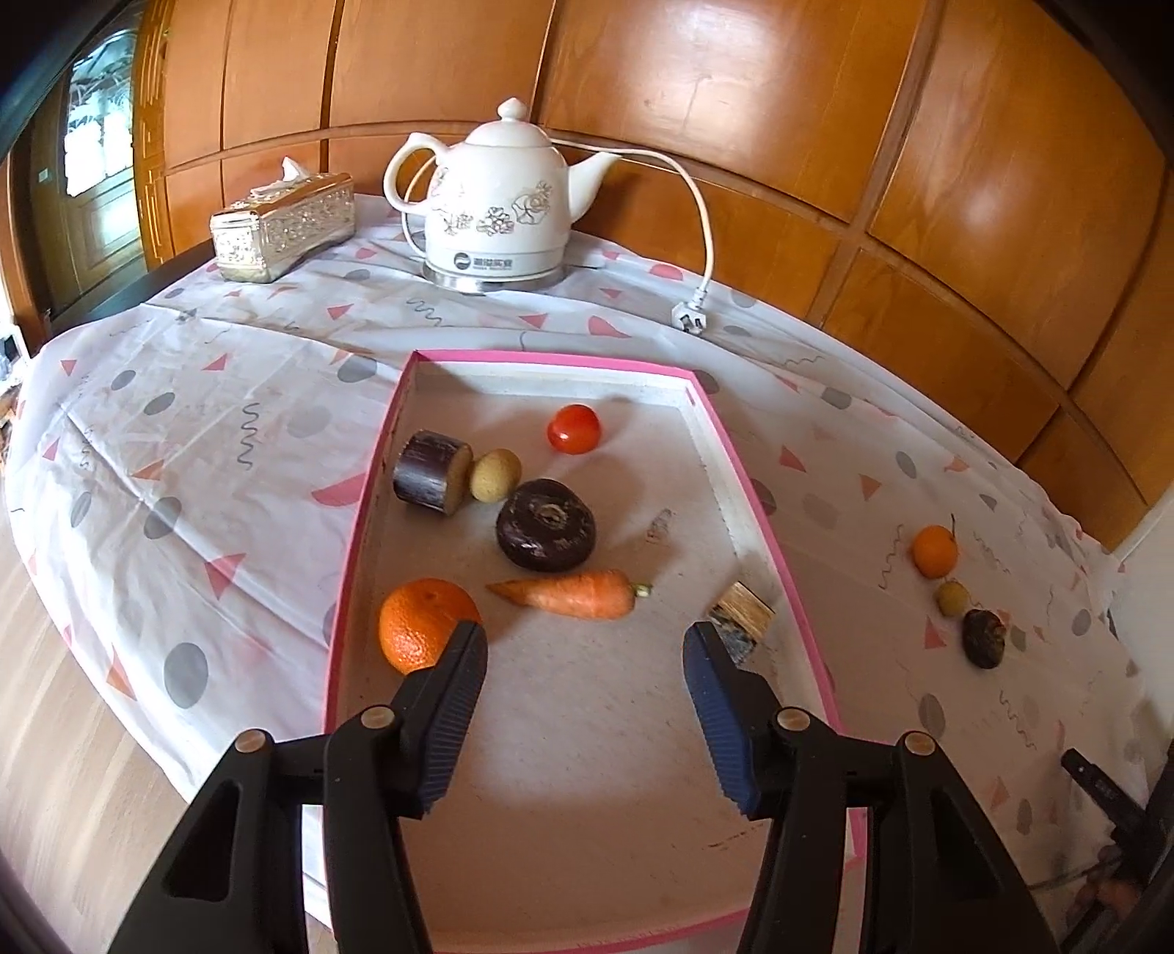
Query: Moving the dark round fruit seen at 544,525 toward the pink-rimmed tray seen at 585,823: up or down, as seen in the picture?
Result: Down.
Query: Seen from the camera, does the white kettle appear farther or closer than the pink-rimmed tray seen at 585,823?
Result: Farther.
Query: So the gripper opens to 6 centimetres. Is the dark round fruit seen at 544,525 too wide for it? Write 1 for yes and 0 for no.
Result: 0
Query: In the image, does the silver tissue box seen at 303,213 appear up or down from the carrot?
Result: Up.
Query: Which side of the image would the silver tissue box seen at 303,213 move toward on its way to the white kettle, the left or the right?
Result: Right.
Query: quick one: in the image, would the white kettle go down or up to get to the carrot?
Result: Down.
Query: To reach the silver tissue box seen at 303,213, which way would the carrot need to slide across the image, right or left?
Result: Left.
